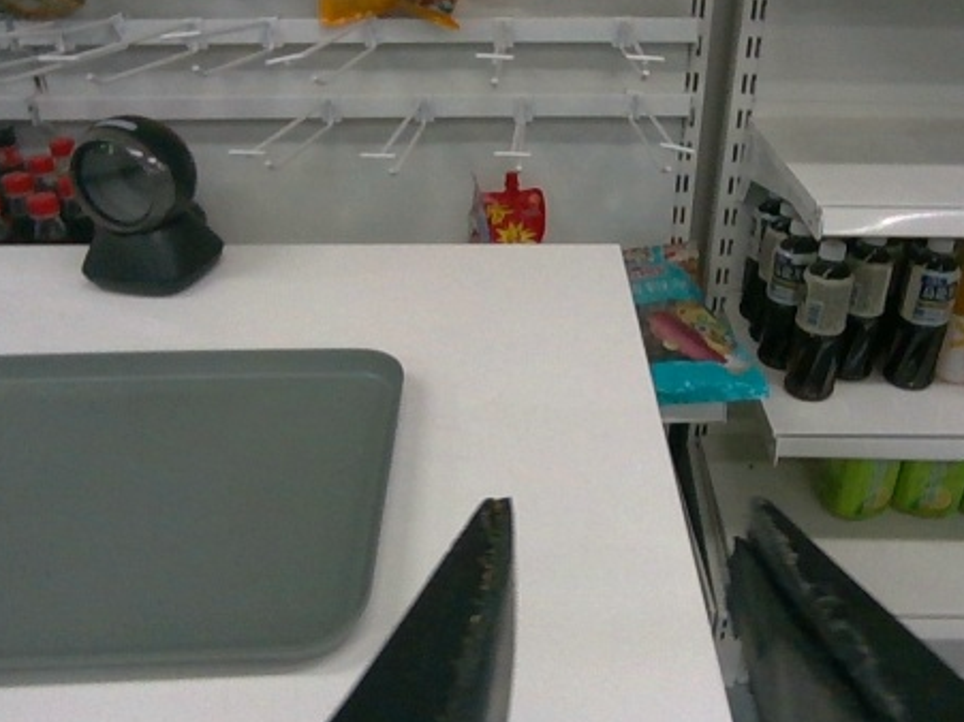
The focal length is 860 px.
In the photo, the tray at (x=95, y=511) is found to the left of the gripper.
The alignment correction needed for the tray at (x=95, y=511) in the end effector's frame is 0.253m left and 0.248m down.
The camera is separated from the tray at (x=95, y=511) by 0.465m.
